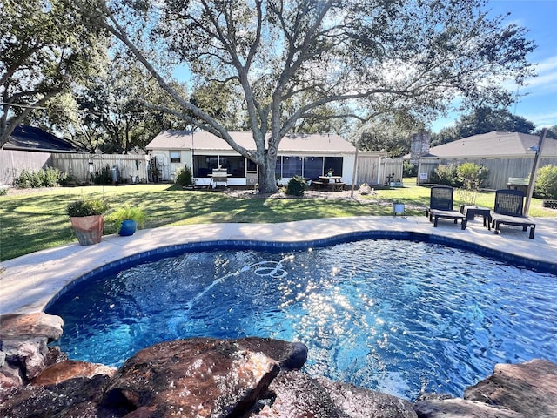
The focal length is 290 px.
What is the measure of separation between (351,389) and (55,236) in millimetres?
7228

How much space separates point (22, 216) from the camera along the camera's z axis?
866 centimetres

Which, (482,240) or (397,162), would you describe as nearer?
(482,240)

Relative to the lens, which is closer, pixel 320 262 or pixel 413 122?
pixel 320 262

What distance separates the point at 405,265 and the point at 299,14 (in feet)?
39.4

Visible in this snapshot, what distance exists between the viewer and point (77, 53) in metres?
13.8

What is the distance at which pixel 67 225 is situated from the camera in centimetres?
780

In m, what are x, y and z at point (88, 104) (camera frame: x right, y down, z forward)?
(-17.68, -9.75, 27.12)

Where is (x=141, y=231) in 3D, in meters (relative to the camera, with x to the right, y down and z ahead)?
(-3.47, 0.56, 7.39)

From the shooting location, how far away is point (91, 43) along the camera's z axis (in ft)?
42.0

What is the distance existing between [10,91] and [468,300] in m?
22.9

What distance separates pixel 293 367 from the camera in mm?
2787

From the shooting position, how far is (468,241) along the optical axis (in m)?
7.10

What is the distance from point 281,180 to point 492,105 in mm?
11466

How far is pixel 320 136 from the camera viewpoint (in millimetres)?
21359

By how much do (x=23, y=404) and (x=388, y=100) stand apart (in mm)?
17682

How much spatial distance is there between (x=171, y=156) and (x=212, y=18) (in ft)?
30.5

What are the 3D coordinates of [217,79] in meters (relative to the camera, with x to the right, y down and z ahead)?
(-3.48, -7.33, 16.55)

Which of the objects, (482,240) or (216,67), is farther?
(216,67)

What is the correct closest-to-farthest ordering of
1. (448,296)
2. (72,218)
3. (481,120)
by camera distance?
(448,296)
(72,218)
(481,120)

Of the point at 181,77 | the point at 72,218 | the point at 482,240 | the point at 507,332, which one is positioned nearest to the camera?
the point at 507,332

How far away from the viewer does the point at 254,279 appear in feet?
17.5

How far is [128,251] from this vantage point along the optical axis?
5773 mm
